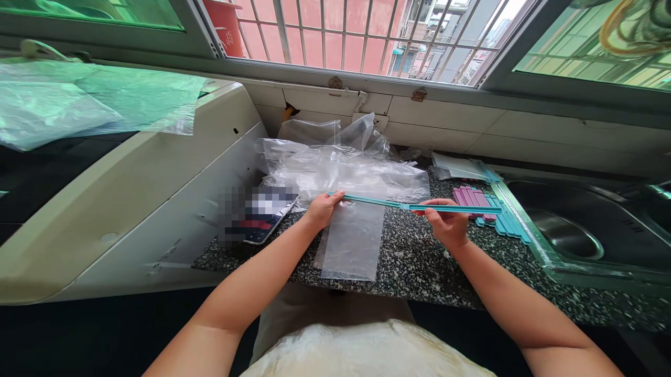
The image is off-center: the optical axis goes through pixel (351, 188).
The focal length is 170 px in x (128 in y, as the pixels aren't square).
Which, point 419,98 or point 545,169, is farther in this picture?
point 545,169

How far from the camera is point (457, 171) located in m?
0.509

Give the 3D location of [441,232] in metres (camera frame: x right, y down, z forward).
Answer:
(0.149, 0.097, 0.273)

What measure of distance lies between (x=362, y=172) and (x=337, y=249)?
243mm

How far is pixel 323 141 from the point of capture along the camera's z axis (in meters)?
0.537

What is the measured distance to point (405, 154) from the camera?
1.917ft

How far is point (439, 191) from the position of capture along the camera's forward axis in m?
0.474

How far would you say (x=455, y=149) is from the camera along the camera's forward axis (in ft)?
2.081

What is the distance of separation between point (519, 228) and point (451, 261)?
22.7cm

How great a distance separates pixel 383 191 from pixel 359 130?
0.334 metres

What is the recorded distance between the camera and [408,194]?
442mm

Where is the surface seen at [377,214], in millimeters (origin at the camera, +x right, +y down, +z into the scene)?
(51, 67, 321)

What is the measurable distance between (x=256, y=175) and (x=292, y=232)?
0.355 meters

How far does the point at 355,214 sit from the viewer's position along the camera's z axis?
0.320 meters

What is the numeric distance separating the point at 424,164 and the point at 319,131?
374 millimetres

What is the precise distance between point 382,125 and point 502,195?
46.6cm

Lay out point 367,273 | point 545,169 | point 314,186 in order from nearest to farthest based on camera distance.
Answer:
point 367,273, point 314,186, point 545,169

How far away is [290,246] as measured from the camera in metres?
0.273

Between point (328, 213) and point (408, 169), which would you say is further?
point (408, 169)

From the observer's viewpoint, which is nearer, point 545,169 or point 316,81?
point 316,81

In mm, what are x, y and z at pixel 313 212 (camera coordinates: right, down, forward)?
(-68, 57, 294)

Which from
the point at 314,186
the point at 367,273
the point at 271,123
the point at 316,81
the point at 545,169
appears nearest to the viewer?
the point at 367,273

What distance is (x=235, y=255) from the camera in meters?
0.306
